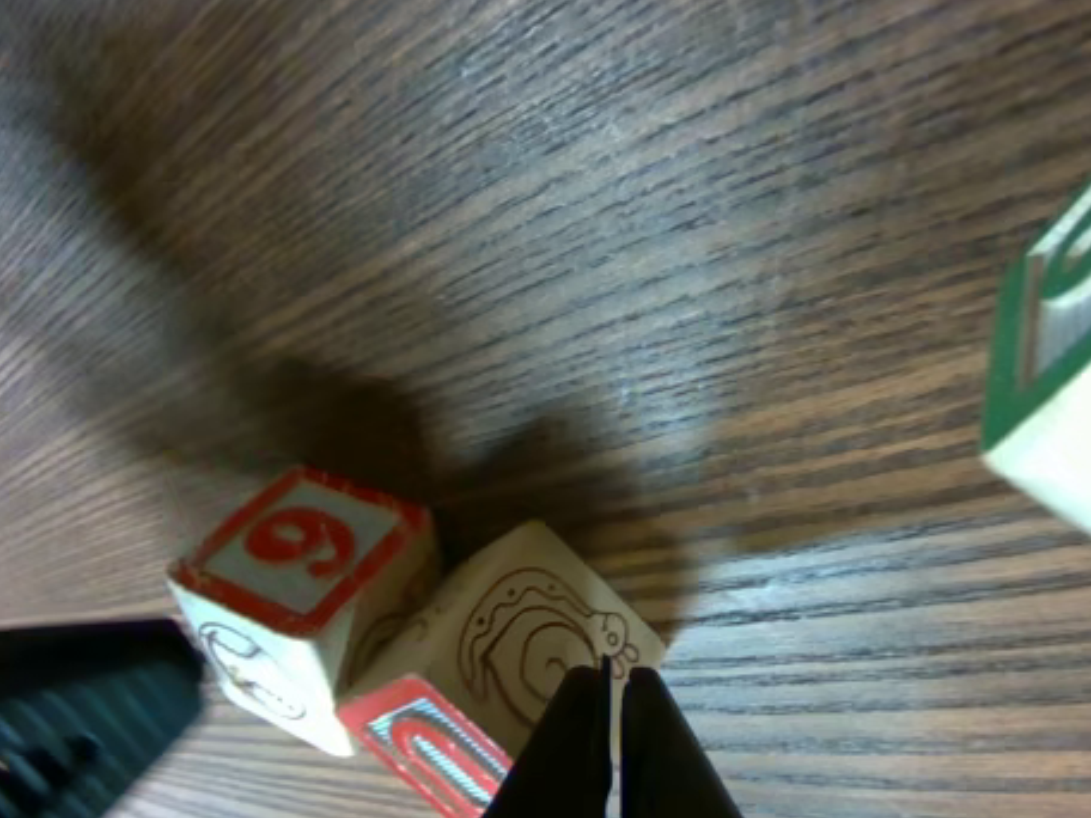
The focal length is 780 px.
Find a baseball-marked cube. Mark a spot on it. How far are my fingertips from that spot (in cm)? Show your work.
Where the fingertips would meet: at (612, 704), depth ~ 9.5 cm
Baseball-marked cube: at (522, 620), depth ~ 10.5 cm
Ahead = object depth - fingertip depth = 10.5 - 9.5 = 1.0 cm
Right of the fingertips ~ -1.2 cm
Down from the fingertips ~ -0.7 cm
Total distance = sqrt(ahead**2 + right**2 + down**2) = sqrt(1.0**2 + (-1.2)**2 + (-0.7)**2) = 1.7 cm
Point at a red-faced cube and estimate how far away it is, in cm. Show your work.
Location: (305, 580)
Edge pixels: (241, 704), (346, 483)
Size in the image = sqrt((346 - 241)**2 + (704 - 483)**2) = 245 px
True size ~ 3.9 cm
Depth = focal length * true size / size in the image = 780 * 3.9 / 245 = 12.4 cm
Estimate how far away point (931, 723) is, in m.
0.102
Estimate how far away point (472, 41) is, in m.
0.077
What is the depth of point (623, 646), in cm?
11.1
